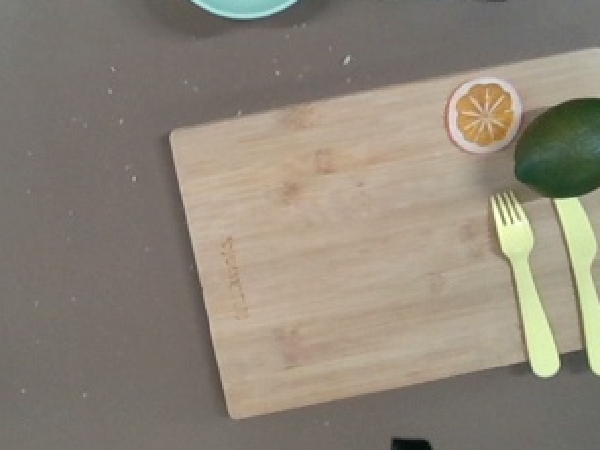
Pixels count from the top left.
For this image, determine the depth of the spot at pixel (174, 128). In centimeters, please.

56.6

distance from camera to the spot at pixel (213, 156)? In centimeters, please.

56.2

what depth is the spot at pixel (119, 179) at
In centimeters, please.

57.0

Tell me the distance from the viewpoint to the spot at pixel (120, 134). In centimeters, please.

56.2

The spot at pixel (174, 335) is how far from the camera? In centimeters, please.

60.5

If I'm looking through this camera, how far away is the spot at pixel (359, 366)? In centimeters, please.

61.8

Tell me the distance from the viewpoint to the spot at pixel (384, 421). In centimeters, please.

64.6

